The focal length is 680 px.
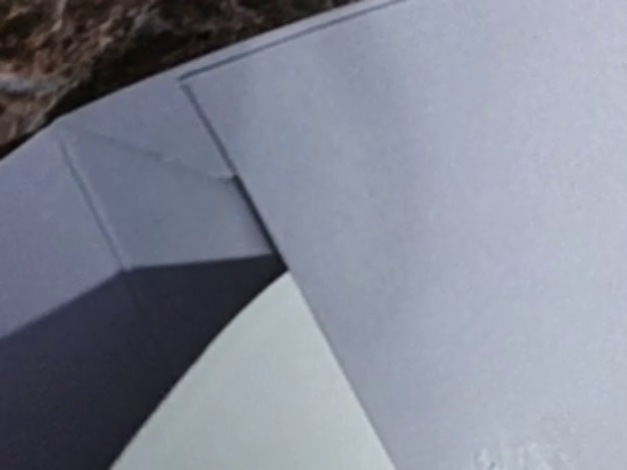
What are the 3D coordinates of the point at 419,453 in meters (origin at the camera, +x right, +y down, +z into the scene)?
(0.018, 0.036, 0.110)

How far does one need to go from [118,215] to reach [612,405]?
99 millimetres

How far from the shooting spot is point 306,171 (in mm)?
89

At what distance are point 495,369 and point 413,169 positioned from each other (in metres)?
0.039

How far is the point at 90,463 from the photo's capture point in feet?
0.254

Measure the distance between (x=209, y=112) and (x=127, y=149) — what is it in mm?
11

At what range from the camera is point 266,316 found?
0.086 meters

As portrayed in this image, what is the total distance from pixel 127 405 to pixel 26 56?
0.044 meters

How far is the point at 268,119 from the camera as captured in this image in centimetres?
8.5

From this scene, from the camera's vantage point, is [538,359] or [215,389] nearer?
[215,389]

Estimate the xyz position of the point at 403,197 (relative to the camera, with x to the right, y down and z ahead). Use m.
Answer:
(0.012, -0.005, 0.094)

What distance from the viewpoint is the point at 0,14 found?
0.067m

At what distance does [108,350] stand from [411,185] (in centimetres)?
4.6

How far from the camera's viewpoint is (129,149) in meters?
0.078

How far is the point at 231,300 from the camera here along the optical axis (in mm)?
88

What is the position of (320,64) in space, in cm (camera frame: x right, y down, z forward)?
(0.1, -2.2, 8.6)

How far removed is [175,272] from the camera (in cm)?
8.3

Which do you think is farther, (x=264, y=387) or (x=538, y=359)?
(x=538, y=359)

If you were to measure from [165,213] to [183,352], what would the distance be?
0.059 feet

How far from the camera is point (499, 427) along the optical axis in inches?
4.51

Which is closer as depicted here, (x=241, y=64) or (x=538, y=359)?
(x=241, y=64)
